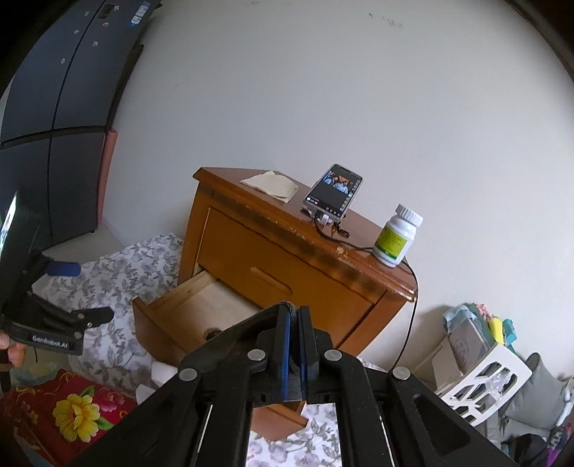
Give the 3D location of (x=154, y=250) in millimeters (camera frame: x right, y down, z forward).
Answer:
(-602, -11, 838)

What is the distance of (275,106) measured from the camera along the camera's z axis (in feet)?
2.18

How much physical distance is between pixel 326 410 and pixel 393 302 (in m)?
0.45

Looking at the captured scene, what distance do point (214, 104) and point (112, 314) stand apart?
2.952ft

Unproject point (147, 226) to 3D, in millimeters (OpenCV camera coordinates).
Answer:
(-844, -153, 1096)

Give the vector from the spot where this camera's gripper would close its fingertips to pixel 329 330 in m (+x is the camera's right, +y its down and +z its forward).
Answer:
(0.078, 0.125, 0.303)

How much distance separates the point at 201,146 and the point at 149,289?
61.7 cm

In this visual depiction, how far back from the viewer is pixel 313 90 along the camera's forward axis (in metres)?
0.60

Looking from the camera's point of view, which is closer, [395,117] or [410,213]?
[410,213]

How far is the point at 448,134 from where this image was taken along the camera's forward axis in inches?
19.75

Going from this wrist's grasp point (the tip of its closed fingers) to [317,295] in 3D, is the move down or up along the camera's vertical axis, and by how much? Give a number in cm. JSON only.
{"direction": "down", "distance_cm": 4.6}

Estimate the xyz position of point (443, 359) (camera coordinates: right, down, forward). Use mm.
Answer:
(587, 410, 624)

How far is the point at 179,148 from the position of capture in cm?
85.4

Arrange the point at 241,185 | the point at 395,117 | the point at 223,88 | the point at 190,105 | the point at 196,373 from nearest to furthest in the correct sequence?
the point at 196,373 → the point at 241,185 → the point at 395,117 → the point at 223,88 → the point at 190,105

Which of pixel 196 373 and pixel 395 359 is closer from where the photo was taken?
pixel 196 373

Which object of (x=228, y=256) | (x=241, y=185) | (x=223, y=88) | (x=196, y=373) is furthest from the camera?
(x=223, y=88)

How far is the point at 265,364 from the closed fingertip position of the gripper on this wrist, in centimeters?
5.9

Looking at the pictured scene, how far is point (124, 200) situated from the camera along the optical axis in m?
1.14

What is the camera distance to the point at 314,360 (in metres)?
0.07

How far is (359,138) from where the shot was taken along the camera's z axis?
0.62 m

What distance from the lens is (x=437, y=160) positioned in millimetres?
547

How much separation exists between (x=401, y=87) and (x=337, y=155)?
1.137 feet

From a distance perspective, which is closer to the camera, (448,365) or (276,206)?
(276,206)

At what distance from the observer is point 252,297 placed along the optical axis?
47.2 cm

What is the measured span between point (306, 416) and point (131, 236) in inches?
56.81

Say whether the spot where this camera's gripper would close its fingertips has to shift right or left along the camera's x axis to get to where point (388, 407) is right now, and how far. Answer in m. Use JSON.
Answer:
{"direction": "right", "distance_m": 0.032}

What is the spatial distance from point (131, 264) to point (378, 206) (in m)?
0.94
